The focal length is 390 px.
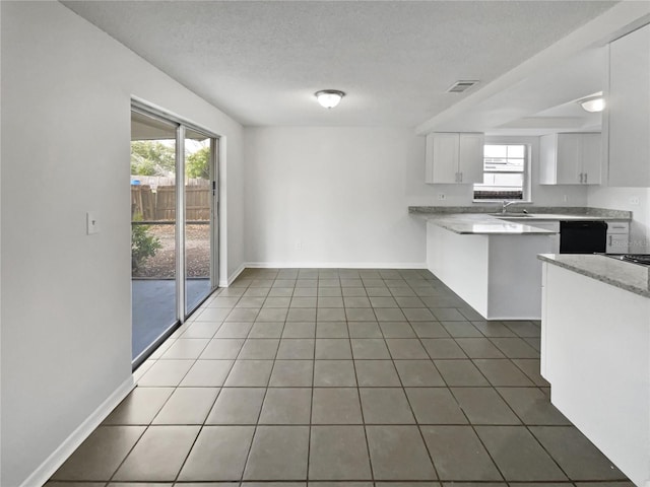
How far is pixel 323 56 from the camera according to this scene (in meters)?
2.95

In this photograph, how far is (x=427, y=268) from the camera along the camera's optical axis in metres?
6.42

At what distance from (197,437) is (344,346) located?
4.88 feet

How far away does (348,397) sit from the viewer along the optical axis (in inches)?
97.8

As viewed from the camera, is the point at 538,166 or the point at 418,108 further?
the point at 538,166

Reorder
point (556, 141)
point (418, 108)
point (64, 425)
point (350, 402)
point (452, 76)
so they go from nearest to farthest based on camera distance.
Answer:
point (64, 425)
point (350, 402)
point (452, 76)
point (418, 108)
point (556, 141)

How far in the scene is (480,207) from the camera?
6.32 metres

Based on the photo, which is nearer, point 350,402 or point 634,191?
point 350,402

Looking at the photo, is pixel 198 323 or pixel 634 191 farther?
pixel 634 191

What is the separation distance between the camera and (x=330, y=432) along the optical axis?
83.3 inches

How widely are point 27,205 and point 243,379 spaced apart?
65.6 inches

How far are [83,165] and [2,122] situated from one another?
0.56m

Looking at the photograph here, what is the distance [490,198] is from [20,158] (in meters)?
6.31

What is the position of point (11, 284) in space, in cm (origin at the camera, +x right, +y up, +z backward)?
(-130, -17, -164)

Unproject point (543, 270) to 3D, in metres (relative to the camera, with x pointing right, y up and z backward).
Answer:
(1.36, -0.17, -2.44)

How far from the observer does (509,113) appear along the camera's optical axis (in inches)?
175

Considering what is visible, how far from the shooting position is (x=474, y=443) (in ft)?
6.63

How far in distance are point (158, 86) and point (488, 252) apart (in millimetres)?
3316

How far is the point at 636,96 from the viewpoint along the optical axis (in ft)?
7.04

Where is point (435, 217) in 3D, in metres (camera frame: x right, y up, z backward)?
(1.60, 0.38, -5.70)

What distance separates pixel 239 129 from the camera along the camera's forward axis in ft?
19.6

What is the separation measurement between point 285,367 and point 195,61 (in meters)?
2.43

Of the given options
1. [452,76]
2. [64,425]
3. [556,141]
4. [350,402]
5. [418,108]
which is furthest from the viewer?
[556,141]
